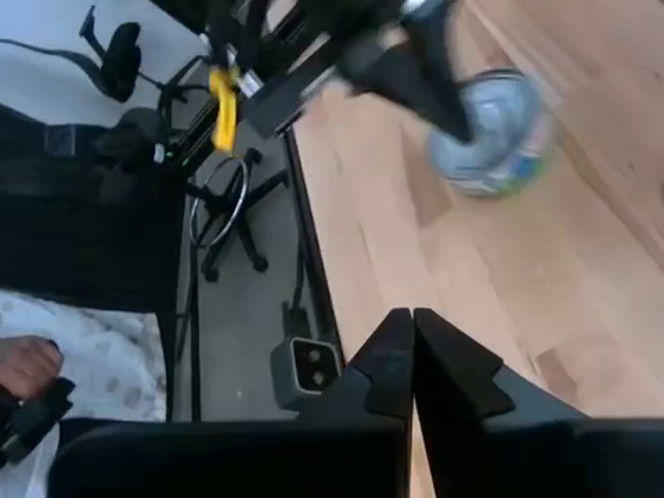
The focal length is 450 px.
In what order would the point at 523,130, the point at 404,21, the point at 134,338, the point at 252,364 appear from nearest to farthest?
1. the point at 404,21
2. the point at 523,130
3. the point at 252,364
4. the point at 134,338

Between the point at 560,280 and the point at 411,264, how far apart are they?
0.11 metres

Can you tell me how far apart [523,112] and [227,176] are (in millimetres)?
2185

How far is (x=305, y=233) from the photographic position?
45.4 centimetres

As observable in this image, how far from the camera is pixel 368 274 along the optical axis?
0.37 m

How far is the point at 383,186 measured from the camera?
395 mm

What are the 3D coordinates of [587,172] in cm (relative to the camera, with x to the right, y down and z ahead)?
(15.9, -4.8, 26.7)

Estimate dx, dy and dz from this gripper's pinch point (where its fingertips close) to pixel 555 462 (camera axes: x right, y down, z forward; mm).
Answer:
(-1, 0, -70)

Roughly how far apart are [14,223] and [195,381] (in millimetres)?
996

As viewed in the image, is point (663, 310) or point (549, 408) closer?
point (549, 408)

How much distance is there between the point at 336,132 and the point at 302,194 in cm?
7.5

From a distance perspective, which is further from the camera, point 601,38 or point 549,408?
point 601,38

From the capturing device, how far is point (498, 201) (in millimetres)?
306

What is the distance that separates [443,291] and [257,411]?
1558 millimetres

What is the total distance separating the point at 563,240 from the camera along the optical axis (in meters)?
0.26

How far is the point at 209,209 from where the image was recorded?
2.35m

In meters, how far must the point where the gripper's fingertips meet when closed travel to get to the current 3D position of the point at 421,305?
0.22

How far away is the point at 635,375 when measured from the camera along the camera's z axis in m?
0.21

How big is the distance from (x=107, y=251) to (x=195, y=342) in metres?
0.59

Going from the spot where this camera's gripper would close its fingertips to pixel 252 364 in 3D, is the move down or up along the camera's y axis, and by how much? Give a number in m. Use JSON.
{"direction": "down", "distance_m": 0.446}

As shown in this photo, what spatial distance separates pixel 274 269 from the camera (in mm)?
1957

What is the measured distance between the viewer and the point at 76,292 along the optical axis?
2.01 m

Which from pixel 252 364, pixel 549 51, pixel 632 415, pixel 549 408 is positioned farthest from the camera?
pixel 252 364

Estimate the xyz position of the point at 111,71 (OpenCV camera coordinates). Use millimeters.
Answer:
(-1335, -1083, 2857)

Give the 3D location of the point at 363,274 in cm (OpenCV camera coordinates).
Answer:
(2.7, 2.1, 37.7)

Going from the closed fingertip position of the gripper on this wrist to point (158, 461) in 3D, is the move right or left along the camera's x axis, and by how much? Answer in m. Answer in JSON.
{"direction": "left", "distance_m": 0.035}

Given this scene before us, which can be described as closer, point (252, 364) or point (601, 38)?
point (601, 38)
